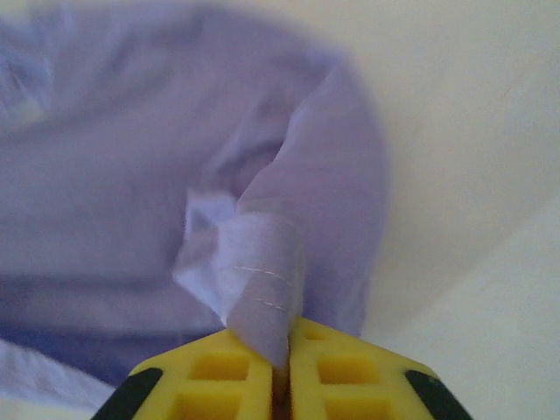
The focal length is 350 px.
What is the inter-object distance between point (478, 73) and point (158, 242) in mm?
327

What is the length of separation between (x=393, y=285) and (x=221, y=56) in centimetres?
27.9

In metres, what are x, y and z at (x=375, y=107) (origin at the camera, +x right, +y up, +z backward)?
(0.091, 0.096, -0.321)

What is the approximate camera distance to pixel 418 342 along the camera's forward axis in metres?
0.251

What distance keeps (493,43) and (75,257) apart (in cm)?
43.3

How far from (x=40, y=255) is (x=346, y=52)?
35.2cm

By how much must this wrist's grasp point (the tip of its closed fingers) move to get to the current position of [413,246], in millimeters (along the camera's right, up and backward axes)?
(107, 5, -180)

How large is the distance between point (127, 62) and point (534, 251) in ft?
1.368

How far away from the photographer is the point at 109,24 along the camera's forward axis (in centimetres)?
38.3

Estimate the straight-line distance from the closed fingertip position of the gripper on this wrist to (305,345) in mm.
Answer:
21

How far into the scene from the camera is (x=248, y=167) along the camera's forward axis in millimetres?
311

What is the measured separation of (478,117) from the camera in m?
0.299

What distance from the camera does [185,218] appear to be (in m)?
0.302

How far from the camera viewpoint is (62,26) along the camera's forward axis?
399 millimetres

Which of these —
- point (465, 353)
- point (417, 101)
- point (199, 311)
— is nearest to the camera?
point (465, 353)

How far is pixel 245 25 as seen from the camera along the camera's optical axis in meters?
0.365

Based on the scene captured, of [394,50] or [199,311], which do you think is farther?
[394,50]

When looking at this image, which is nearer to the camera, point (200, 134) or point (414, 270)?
point (414, 270)

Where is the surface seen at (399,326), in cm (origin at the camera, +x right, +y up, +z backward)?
(9.1, -8.8, -25.7)

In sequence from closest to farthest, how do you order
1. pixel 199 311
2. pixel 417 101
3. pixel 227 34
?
1. pixel 199 311
2. pixel 417 101
3. pixel 227 34

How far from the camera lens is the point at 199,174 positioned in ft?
1.038

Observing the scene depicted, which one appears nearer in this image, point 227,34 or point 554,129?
point 554,129

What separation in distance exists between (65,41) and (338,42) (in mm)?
309

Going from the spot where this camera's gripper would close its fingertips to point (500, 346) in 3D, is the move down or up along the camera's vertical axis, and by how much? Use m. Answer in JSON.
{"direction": "down", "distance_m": 0.062}

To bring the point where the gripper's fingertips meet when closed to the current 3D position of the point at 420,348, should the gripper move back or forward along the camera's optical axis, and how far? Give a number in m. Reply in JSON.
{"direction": "forward", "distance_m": 0.155}

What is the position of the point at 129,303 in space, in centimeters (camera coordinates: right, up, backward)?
(-12.6, -7.9, -29.0)

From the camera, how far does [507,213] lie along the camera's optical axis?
0.880 ft
